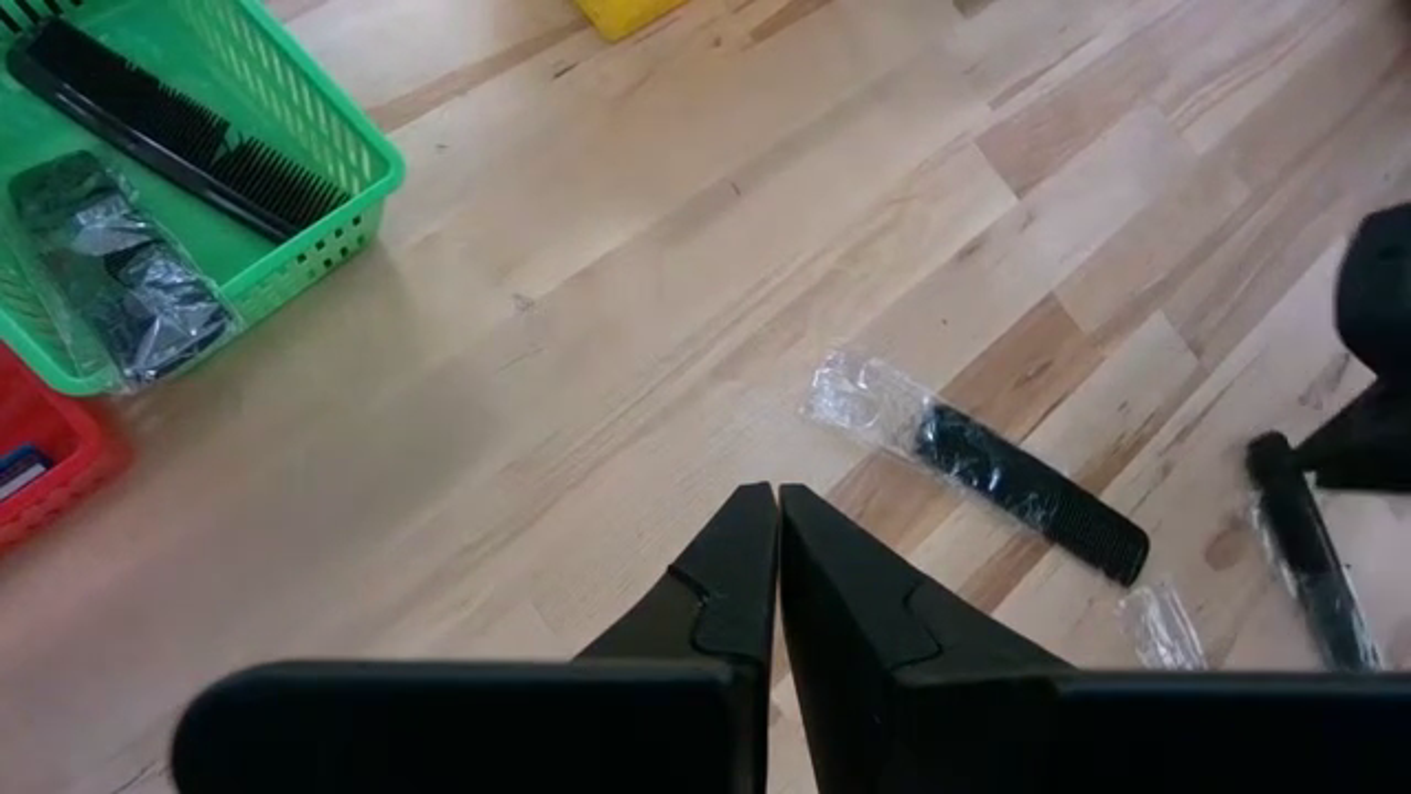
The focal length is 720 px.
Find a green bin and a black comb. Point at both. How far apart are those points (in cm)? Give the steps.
Green bin: pixel (212, 45), depth ≈ 25.9 cm
Black comb: pixel (135, 111), depth ≈ 25.2 cm
Gap in the image plane ≈ 3.5 cm
Depth gap = 25.9 − 25.2 = 0.7 cm
Distance = √(gap in the image plane² + depth gap²) = √(3.5² + 0.7²) = 3.6 cm
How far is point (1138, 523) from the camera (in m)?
0.34
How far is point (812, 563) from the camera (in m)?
0.08
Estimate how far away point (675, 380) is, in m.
0.29
